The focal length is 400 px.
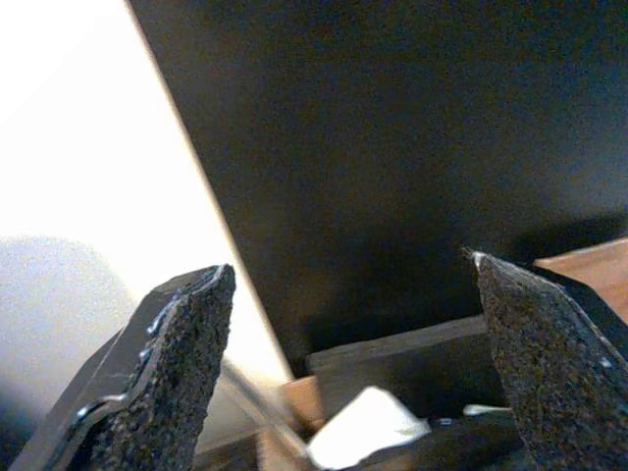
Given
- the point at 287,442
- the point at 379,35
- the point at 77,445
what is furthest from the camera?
the point at 287,442

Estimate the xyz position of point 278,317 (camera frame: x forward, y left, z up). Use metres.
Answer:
(0.435, 0.043, -0.090)

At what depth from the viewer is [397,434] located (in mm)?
463

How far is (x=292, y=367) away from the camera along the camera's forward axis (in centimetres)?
49.2

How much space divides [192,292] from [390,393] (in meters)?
0.461

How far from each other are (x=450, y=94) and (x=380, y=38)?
2.99 inches

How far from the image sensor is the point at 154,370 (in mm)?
65

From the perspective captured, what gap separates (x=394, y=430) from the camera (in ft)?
1.521

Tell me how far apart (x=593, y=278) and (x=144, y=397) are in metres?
0.526

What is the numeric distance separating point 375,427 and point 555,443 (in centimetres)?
43.3

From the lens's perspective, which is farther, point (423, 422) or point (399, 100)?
point (423, 422)

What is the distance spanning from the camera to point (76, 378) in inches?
2.58

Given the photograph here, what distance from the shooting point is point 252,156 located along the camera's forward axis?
314 mm

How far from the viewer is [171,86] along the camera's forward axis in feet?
0.905

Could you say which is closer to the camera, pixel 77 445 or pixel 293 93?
pixel 77 445

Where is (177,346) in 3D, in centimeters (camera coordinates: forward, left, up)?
(7.2, 2.5, -2.0)

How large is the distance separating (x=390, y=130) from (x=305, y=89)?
0.078 meters

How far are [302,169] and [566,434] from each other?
279mm

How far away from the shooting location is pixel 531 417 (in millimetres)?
81

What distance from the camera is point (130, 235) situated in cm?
42.6

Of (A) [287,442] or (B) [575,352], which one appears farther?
(A) [287,442]

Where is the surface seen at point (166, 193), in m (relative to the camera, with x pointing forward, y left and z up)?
(0.401, 0.151, 0.041)

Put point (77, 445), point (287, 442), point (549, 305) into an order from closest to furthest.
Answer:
point (77, 445) < point (549, 305) < point (287, 442)
